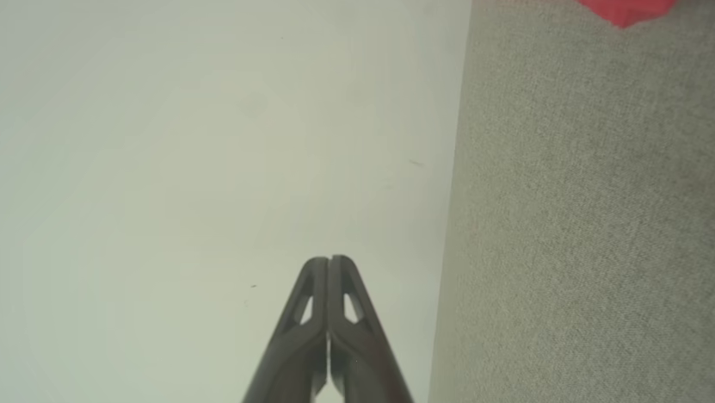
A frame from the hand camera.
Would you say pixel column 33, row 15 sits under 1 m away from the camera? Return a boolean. true
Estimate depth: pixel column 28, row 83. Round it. The camera is 44 cm from pixel column 28, row 83.
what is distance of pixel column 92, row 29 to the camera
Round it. Roughly 43 cm from the viewpoint.
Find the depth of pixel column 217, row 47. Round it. About 46 cm.
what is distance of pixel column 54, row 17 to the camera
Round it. The camera is 43 cm from pixel column 54, row 17.
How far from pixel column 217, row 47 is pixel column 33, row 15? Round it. Approximately 18 cm.
